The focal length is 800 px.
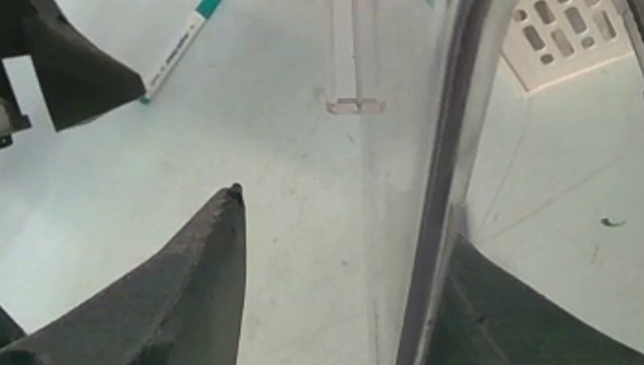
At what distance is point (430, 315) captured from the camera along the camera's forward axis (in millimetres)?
100

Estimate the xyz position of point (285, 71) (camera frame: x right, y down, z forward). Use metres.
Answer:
(-0.027, -0.086, 0.609)

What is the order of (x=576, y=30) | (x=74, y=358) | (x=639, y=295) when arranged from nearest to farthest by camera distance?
(x=74, y=358)
(x=639, y=295)
(x=576, y=30)

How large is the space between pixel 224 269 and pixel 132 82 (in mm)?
354

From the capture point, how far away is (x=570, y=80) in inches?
18.43

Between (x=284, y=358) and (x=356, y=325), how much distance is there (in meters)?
0.05

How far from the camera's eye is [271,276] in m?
0.53

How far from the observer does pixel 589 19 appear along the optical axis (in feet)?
1.42

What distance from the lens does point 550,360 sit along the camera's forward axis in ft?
0.25

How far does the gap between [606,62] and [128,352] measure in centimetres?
43.3

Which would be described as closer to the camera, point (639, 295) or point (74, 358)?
point (74, 358)

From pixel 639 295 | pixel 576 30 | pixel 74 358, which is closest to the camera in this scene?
pixel 74 358

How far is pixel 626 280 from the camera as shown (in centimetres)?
40.2

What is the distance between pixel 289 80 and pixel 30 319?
28.2cm

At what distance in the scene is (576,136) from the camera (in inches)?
17.75

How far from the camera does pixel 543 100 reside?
473mm

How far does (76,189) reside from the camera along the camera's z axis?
2.253 ft

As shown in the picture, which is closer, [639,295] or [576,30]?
[639,295]

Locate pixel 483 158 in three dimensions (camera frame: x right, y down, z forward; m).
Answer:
(0.097, -0.015, 0.479)

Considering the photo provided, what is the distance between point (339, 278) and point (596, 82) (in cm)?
19.3

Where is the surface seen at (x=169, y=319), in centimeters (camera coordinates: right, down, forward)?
(-1.6, 1.5, 8.8)

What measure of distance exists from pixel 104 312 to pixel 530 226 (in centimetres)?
37.9
